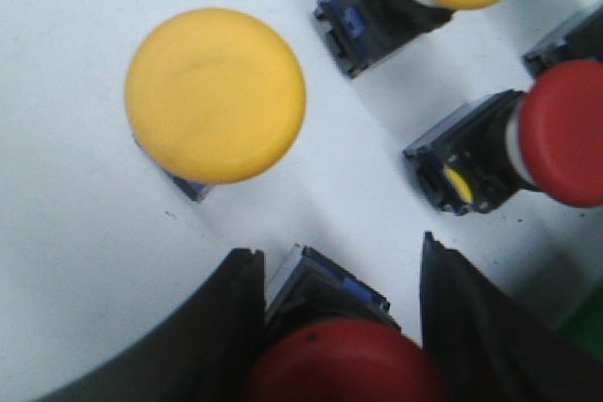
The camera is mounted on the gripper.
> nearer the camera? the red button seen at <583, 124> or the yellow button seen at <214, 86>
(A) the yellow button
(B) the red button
A
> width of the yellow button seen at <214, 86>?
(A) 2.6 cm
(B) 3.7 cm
B
